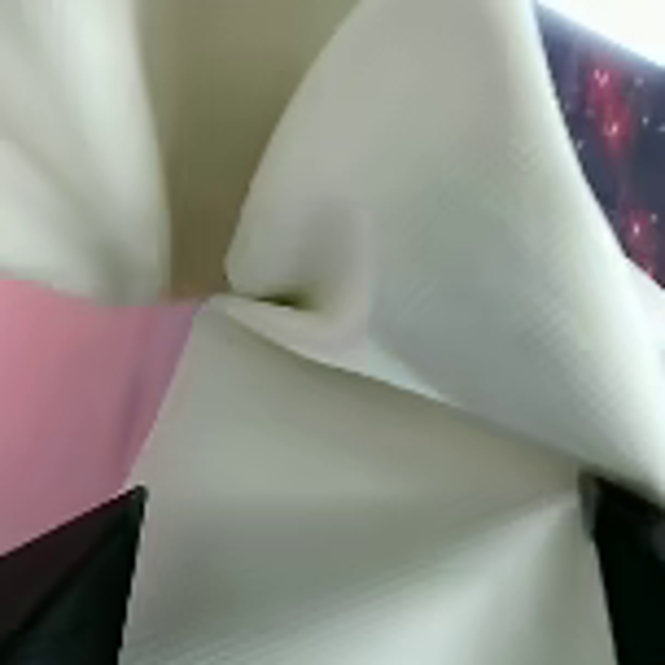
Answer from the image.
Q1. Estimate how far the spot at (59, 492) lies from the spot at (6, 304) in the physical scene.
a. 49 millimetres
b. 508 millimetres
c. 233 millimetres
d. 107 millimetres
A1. a

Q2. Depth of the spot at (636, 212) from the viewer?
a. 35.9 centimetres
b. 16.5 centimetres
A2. a

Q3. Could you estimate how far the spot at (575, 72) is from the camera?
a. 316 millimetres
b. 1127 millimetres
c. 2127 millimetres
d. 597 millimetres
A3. a

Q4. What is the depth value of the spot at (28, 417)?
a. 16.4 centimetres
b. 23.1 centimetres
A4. b

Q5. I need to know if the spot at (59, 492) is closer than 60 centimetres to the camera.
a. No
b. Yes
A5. b

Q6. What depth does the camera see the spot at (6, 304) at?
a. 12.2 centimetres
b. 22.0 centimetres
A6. b

